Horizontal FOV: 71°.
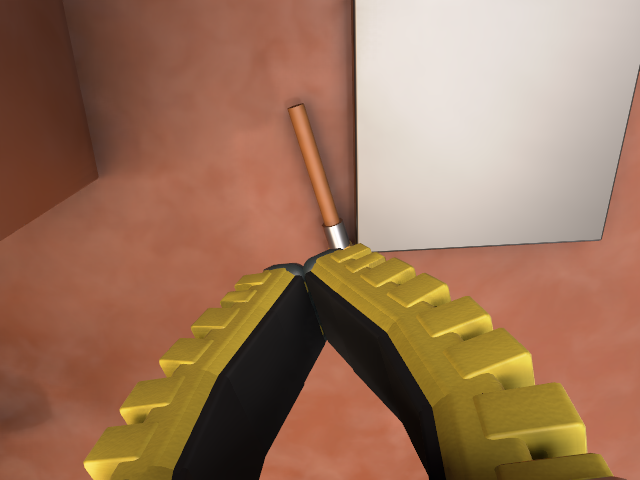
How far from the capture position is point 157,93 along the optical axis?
0.260 metres

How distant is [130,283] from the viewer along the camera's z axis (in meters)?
0.309

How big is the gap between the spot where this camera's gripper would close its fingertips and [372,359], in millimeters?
40

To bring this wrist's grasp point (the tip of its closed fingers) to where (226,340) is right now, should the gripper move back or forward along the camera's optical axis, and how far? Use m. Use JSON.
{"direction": "back", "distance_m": 0.034}

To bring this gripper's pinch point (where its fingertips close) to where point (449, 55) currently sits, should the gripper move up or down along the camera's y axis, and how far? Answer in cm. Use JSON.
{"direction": "up", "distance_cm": 11.9}

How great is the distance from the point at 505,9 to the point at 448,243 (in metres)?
0.135

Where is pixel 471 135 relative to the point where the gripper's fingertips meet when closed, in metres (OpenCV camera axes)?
(0.090, -0.080, 0.122)

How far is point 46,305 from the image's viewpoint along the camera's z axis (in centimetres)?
31.4

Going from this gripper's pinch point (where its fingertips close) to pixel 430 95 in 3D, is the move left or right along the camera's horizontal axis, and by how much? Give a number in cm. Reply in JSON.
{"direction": "right", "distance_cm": 6.3}

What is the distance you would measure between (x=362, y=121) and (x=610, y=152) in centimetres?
15.0

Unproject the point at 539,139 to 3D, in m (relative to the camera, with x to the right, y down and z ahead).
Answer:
(0.129, -0.059, 0.263)

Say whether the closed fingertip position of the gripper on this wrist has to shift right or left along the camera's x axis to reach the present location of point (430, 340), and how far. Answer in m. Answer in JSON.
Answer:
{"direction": "right", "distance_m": 0.022}

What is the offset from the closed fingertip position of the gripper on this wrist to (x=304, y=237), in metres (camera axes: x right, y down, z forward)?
(-0.009, -0.021, 0.160)

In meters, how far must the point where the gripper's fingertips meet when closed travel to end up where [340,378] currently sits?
0.226

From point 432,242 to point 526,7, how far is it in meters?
0.139

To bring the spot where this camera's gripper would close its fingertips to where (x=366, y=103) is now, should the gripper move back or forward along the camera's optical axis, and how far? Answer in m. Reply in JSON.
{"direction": "forward", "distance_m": 0.113}

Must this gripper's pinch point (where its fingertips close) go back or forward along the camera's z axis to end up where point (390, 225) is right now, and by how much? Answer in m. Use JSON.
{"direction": "forward", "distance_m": 0.143}

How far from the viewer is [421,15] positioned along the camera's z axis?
23.5 cm

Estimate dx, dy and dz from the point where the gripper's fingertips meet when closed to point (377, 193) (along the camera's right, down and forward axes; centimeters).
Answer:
(3.7, -4.7, 13.4)

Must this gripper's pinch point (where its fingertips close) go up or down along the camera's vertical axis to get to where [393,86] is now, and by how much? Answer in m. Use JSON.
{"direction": "up", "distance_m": 0.104}
